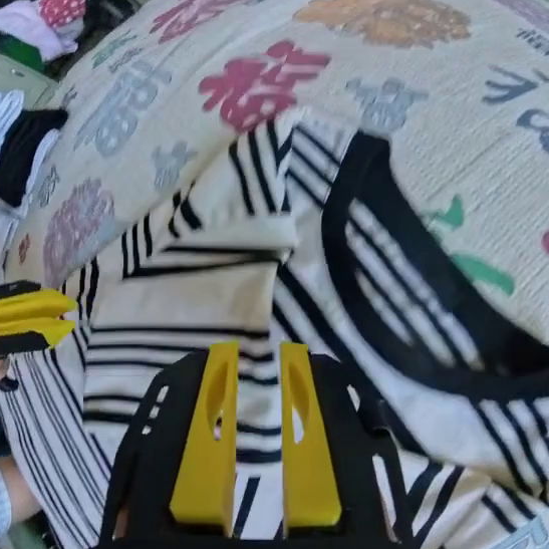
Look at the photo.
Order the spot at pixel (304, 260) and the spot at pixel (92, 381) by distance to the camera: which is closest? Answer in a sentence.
The spot at pixel (304, 260) is nearer the lens.
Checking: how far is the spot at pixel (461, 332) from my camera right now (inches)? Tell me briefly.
Roughly 6.0 inches.
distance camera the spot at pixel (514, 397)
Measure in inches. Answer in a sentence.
The camera is 5.1 inches from the spot at pixel (514, 397).
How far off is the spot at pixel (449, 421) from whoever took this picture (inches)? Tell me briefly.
Maybe 5.6 inches.
